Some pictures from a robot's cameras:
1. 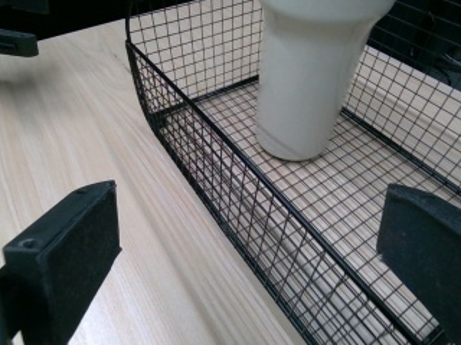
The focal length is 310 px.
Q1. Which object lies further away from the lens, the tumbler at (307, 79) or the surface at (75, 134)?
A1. Between the tumbler at (307, 79) and the surface at (75, 134), the more distant from the lens is the surface at (75, 134).

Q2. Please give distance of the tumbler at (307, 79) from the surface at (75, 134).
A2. Straight-line distance, the tumbler at (307, 79) to the surface at (75, 134): 258 millimeters.

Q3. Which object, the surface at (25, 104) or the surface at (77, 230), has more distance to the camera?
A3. Between the surface at (25, 104) and the surface at (77, 230), the one lying at greater depth is the surface at (25, 104).

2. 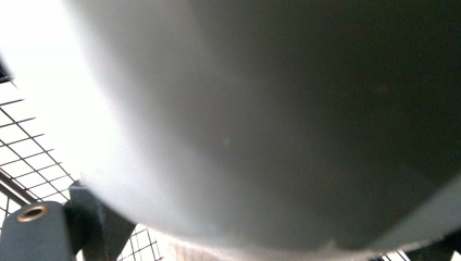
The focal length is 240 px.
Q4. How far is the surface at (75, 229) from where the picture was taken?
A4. The distance from the camera to the surface at (75, 229) is 62 millimeters.

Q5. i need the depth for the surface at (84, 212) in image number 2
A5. The camera depth at the surface at (84, 212) in image number 2 is 64 millimeters.

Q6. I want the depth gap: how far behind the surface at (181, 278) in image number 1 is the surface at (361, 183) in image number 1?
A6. The range offset of the surface at (361, 183) in image number 1 beyond the surface at (181, 278) in image number 1 is 64 millimeters.

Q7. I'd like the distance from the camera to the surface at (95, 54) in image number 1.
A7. Along the camera's viewing axis, the surface at (95, 54) in image number 1 is 467 millimeters out.

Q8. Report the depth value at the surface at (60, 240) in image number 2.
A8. The estimated depth of the surface at (60, 240) in image number 2 from the camera is 52 millimeters.

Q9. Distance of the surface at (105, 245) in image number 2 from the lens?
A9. From the lens, the surface at (105, 245) in image number 2 is about 65 millimeters away.

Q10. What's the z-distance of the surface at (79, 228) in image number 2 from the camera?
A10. The distance between the camera and the surface at (79, 228) in image number 2 comes out to 63 millimeters.

